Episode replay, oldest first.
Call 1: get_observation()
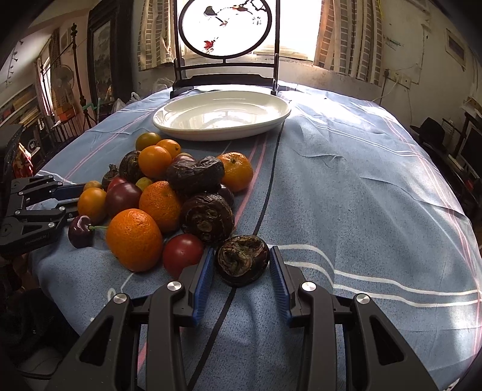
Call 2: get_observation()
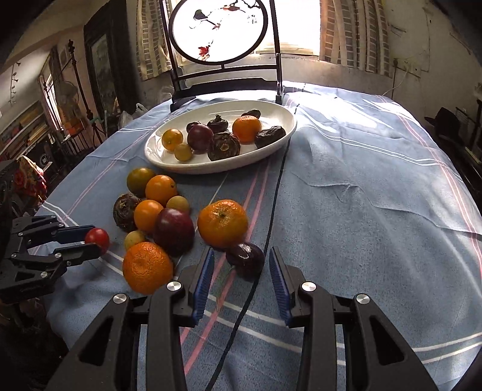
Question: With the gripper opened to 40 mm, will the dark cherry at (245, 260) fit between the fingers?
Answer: Yes

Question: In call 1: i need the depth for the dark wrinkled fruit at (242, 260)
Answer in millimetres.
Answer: 108

